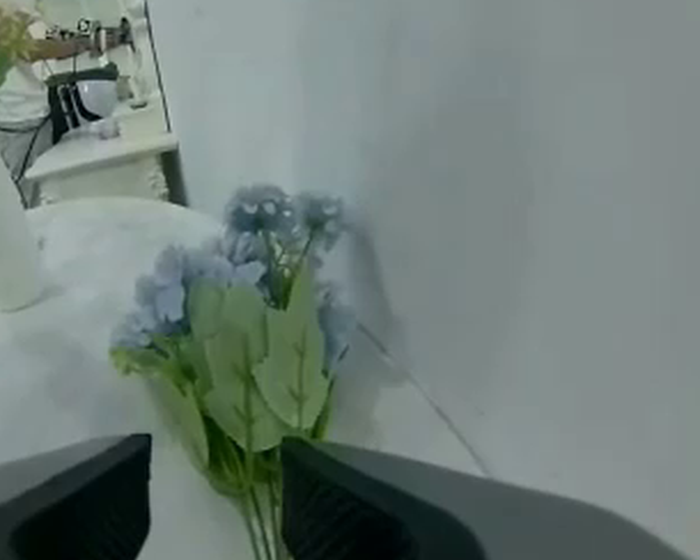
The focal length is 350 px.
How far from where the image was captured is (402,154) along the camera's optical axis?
7.03 inches

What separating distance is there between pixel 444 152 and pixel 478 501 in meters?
0.134

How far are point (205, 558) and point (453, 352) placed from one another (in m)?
0.152

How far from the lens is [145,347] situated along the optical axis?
0.160 metres

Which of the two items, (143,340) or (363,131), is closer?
(143,340)

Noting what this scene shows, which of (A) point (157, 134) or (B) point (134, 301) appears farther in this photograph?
(A) point (157, 134)

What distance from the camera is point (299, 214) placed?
210mm

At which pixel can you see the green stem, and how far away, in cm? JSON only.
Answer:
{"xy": [267, 554], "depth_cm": 12.7}

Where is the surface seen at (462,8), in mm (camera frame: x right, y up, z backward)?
(52, 103, -121)

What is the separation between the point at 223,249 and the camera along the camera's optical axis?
0.192 m

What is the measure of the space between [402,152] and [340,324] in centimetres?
9.9

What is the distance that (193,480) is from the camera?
0.148 m

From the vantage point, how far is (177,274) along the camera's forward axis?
0.532ft

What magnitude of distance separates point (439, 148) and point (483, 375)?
106 mm

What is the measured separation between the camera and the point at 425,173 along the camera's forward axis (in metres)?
0.170

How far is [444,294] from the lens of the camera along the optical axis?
0.182 metres

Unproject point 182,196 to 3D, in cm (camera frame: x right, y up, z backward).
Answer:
(-51.6, 27.2, -98.2)

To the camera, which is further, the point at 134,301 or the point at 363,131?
the point at 134,301

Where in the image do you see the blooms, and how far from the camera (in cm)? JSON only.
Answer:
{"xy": [173, 292], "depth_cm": 15.9}
